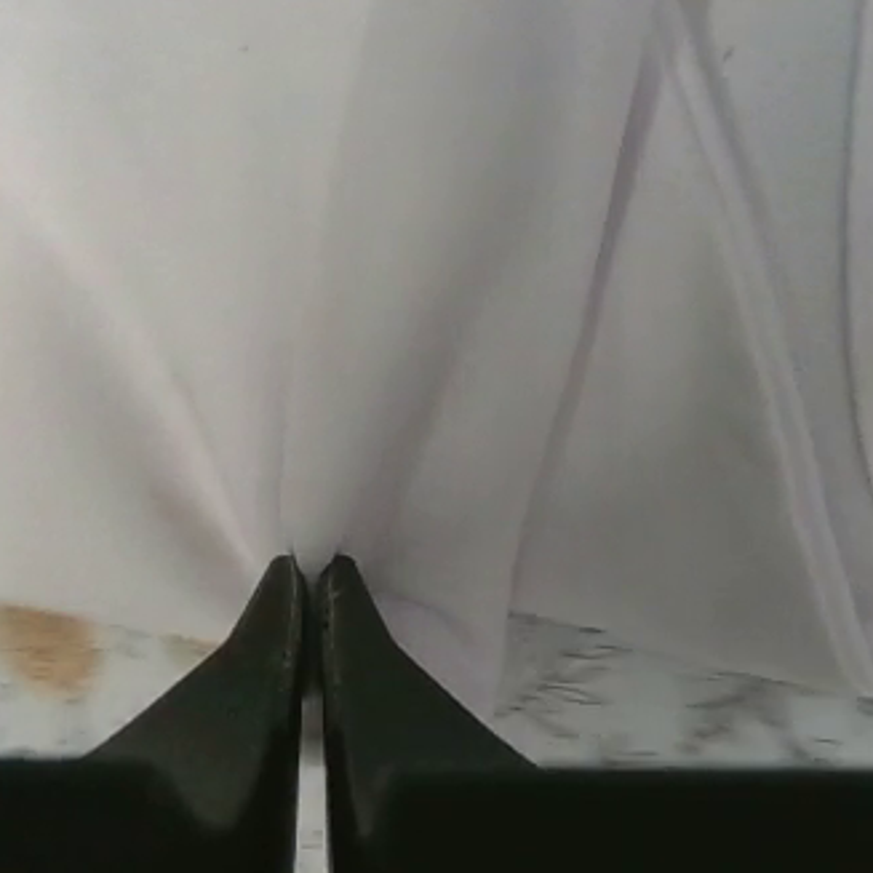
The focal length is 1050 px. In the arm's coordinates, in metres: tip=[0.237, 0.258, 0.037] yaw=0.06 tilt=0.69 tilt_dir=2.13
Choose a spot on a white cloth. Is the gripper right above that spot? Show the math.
White cloth: pixel (84, 196)
Going straight down, the gripper lands at: (345, 552)
Offset right in the image ≈ -0.049 m
Offset up in the image ≈ 0.052 m
Image right, in the arm's axes = (cos(yaw), sin(yaw)) = (cos(0.06), sin(0.06)) = (0.998, 0.060)
Image up, in the arm's axes = (-sin(yaw), cos(yaw)) = (-0.060, 0.998)
Move = offset right × image right + offset up × image up = -0.049 × (0.998, 0.060) + 0.052 × (-0.060, 0.998) = (-0.052, 0.049) m
New position = tip + move = (0.237, 0.258) + (-0.052, 0.049) = (0.185, 0.307) m
Length of the move = √((-0.052)² + 0.049²) = 0.071 m
Lined up (within 0.02 m)? 0.071 ≥ 0.02, so no
